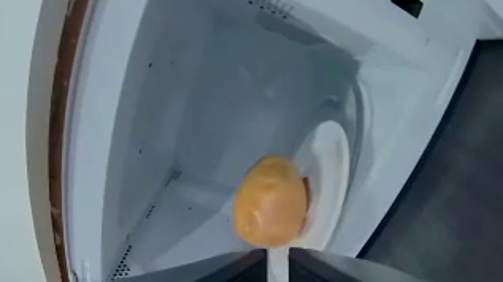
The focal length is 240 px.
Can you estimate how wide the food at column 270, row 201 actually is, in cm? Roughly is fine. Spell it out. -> Seven centimetres.
